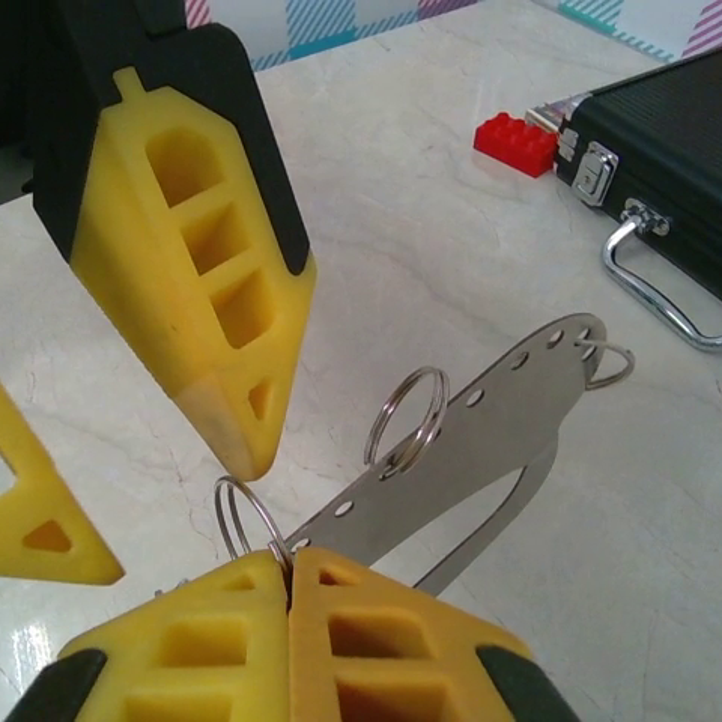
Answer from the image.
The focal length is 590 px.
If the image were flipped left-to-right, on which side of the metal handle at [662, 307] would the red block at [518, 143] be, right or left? right
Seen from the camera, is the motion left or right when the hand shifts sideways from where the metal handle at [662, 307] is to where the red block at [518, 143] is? left
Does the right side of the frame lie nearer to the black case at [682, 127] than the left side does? yes
